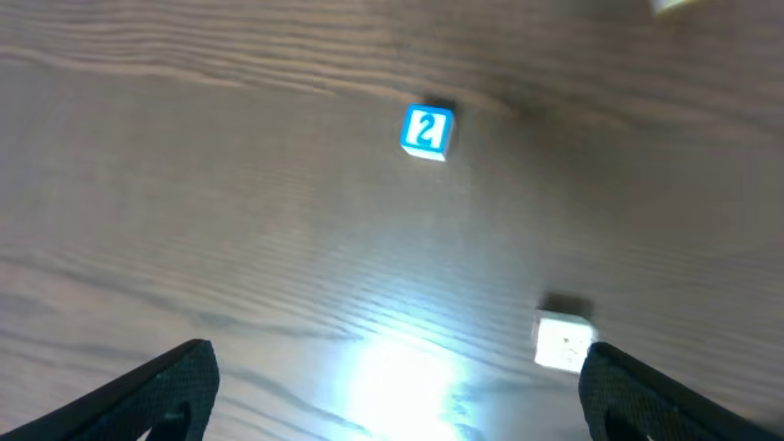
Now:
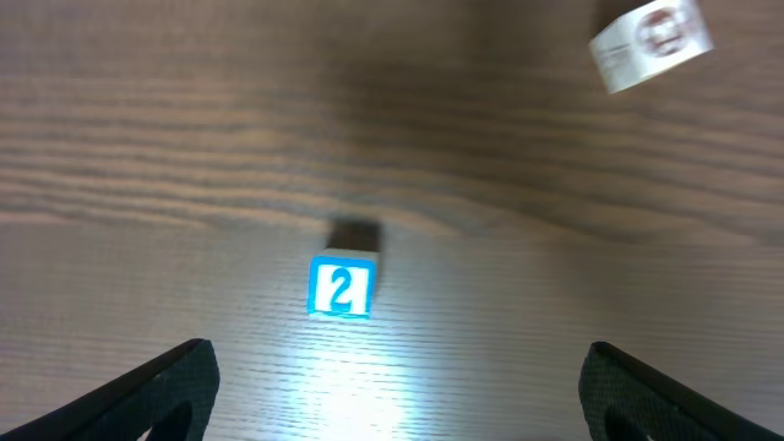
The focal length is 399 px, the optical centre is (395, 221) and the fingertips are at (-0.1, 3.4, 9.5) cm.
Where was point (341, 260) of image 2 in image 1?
[428, 108]
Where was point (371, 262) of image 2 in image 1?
[449, 113]
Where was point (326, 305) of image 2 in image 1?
[414, 139]
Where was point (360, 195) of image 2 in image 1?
[447, 80]
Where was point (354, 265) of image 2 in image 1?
[437, 112]
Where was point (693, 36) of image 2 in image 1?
out of view
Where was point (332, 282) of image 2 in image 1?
[420, 123]
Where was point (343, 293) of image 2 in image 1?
[427, 131]
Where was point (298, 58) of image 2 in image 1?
out of view
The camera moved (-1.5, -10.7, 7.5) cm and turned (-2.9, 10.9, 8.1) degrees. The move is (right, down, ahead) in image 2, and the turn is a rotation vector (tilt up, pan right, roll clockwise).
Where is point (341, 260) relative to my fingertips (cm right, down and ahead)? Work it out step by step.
Match in image 1: (428, 108)
Lens distortion: small
With the camera's turn undone = (428, 108) rotated by (2.9, -10.9, -8.1) degrees = (334, 87)
Disparity in y = 87 − 260 = -173 px
Pixels from centre = 87 − 221 = -134 px
Depth = (focal length × move down − pixels from centre × move ahead) / disparity = (399 × (-10.7) − (-134) × 7.5) / (-173) = (-4269.3 − (-1005)) / (-173) = -3264.3 / (-173) = 18.9 cm
Right of the camera = (x − centre x) × depth / focal length = (341 − 395) × 18.9 / 399 = -2.6 cm
Down from the camera = (y − centre y) × depth / focal length = (260 − 221) × 18.9 / 399 = 1.8 cm
Offset = (right, down, depth) − fingertips = (-2.6, 1.8, 18.9) − (-0.1, 3.4, 9.5) = (-2.5, -1.6, 9.4) cm
Between the fingers? no
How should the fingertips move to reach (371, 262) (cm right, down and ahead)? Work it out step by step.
Match in image 1: (449, 113)
Lens distortion: small
With the camera's turn undone = (449, 113) rotated by (2.9, -10.9, -8.1) degrees = (356, 90)
Disparity in y = 90 − 262 = -172 px
Pixels from centre = 90 − 221 = -131 px
Depth = (focal length × move down − pixels from centre × move ahead) / disparity = (399 × (-10.7) − (-131) × 7.5) / (-172) = (-4269.3 − (-982.5)) / (-172) = -3286.8 / (-172) = 19.1 cm
Right of the camera = (x − centre x) × depth / focal length = (371 − 395) × 19.1 / 399 = -1.1 cm
Down from the camera = (y − centre y) × depth / focal length = (262 − 221) × 19.1 / 399 = 2.0 cm
Offset = (right, down, depth) − fingertips = (-1.1, 2.0, 19.1) − (-0.1, 3.4, 9.5) = (-1.0, -1.4, 9.6) cm
Between the fingers? no
